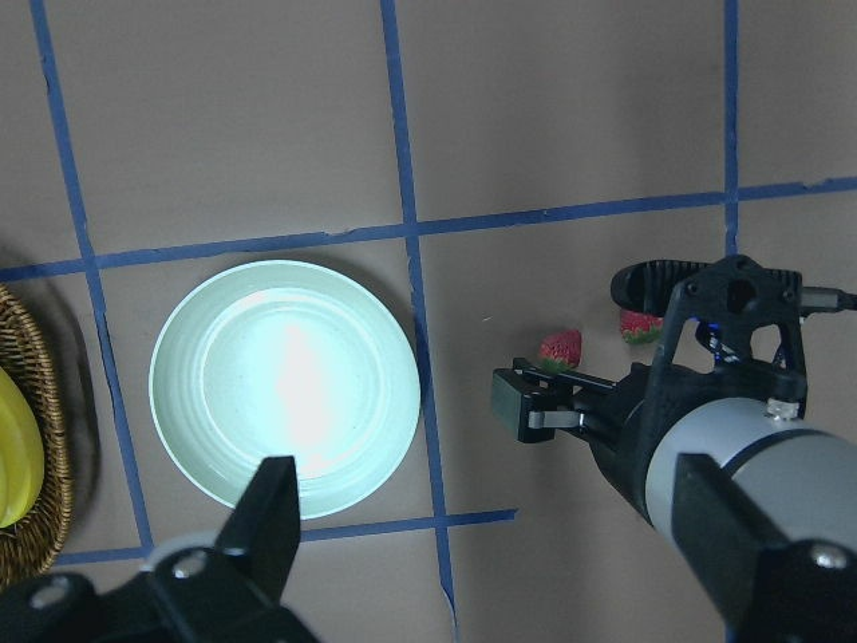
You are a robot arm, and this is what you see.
<question>Is the target, the plate seen at (x=281, y=358), left or right of where the fingers are?</question>
<answer>left</answer>
<question>Give the along-axis distance from the fingertip plane to the plate seen at (x=281, y=358).</question>
<answer>~302 mm</answer>
